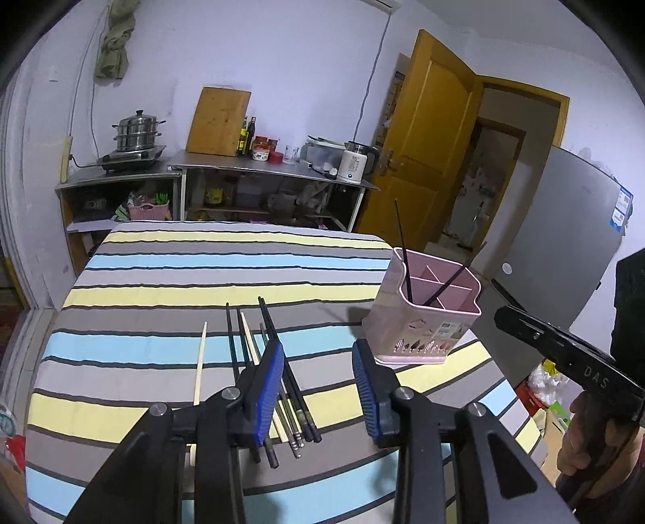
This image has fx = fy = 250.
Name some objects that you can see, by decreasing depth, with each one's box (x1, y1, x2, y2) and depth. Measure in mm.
1. clear plastic container: [306, 139, 345, 171], 1407 mm
2. wooden door: [358, 30, 483, 251], 1303 mm
3. white electric kettle: [337, 141, 380, 185], 1252 mm
4. wooden cutting board: [186, 87, 251, 156], 1160 mm
5. pink plastic basket: [128, 203, 169, 221], 958 mm
6. pink utensil holder: [362, 248, 481, 364], 311 mm
7. black chopstick: [258, 297, 322, 443], 230 mm
8. wooden chopstick: [240, 312, 289, 443], 224 mm

